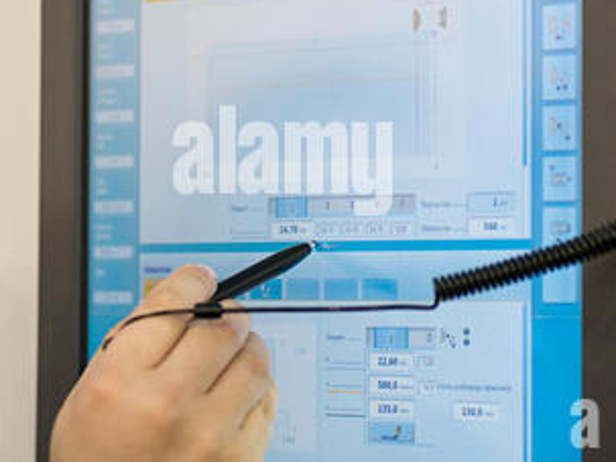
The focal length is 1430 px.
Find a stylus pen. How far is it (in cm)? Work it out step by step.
Location: (261, 271)
Endpoints: (210, 300), (314, 245)
Apparent size = √((314 - 210)² + (300 - 245)²) = 118 px
Real size ≈ 5.4 cm
Distance = focal length × real size / apparent size = 1430 × 5.4 / 118 = 65.4 cm
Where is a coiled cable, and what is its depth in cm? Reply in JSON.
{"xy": [505, 267], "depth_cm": 62.9}
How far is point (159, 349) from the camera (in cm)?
65.1
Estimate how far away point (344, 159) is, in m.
0.677
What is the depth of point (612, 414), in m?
0.629
